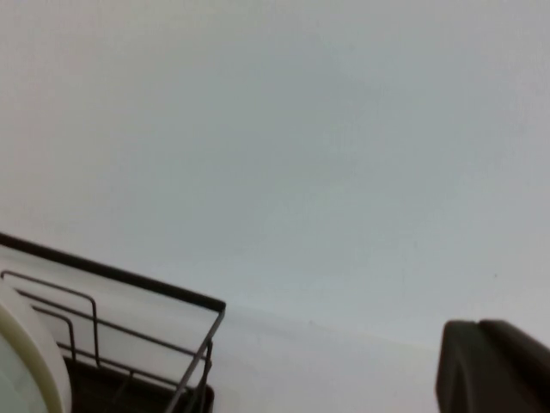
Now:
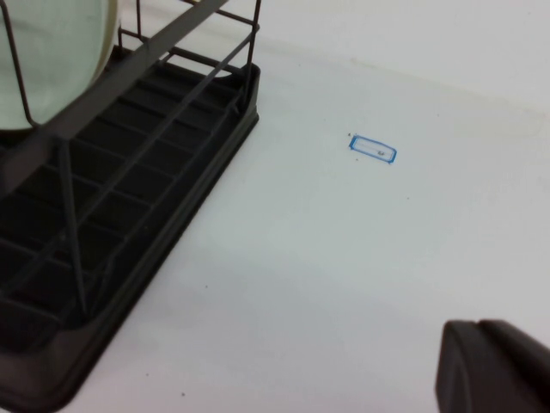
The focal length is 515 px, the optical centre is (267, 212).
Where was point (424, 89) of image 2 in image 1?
[380, 363]
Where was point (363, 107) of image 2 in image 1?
[320, 397]
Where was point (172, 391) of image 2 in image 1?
out of view
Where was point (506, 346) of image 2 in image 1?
on the gripper
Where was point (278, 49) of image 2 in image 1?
[239, 322]
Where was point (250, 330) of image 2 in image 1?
out of view
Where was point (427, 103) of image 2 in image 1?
[383, 384]
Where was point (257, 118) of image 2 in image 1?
out of view
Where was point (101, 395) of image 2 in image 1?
out of view
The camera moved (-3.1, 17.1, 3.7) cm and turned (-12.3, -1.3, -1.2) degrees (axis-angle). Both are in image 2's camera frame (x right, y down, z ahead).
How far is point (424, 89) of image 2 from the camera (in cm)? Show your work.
Match in image 1: (380, 363)
Lens distortion: small
With the camera's turn undone = (380, 363) rotated by (12.3, 1.3, 1.2) degrees = (386, 251)
Shift in y = 251 - 89 = 162 px
Pixels from centre = 251 - 212 = 39 px
Depth = (focal length × move down - pixels from centre × move ahead) / shift = (515 × 17.1 - 39 × 3.7) / 162 = (8806.5 - 144.3) / 162 = 8662.2 / 162 = 53.5 cm
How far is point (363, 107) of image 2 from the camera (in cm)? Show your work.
Match in image 1: (320, 397)
Lens distortion: small
With the camera's turn undone = (320, 397) rotated by (12.3, 1.3, 1.2) degrees = (326, 281)
Shift in y = 281 - 107 = 174 px
Pixels from centre = 281 - 212 = 69 px
Depth = (focal length × move down - pixels from centre × move ahead) / shift = (515 × 17.1 - 69 × 3.7) / 174 = (8806.5 - 255.3) / 174 = 8551.2 / 174 = 49.1 cm
